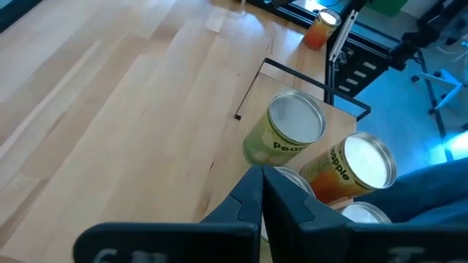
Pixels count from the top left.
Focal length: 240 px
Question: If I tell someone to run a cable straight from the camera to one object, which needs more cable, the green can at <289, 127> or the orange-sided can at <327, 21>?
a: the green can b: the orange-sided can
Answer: b

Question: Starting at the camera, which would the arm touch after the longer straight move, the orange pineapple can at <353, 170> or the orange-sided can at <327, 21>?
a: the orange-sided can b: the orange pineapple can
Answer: a

